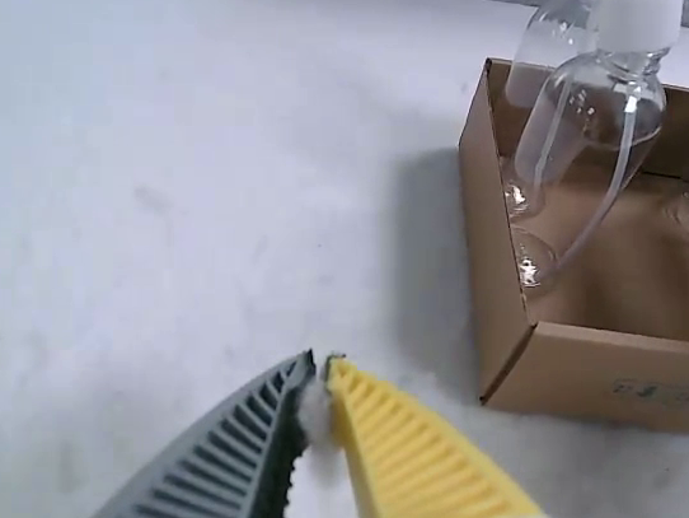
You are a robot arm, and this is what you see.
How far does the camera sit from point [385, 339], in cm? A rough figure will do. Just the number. 25
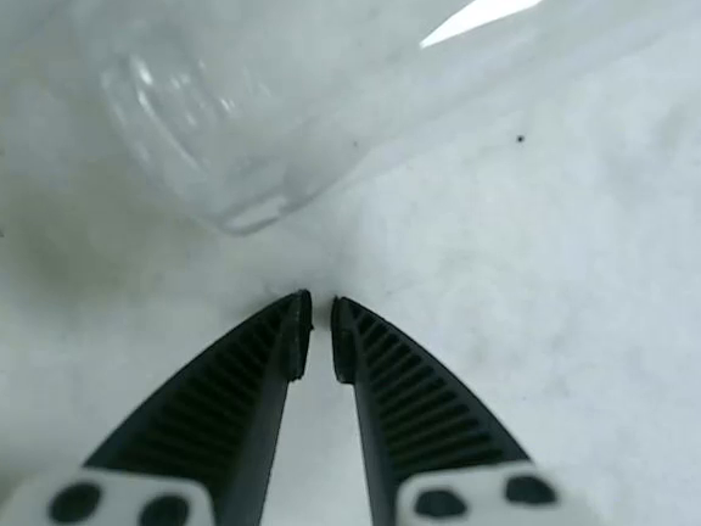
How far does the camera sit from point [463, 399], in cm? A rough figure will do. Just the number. 10
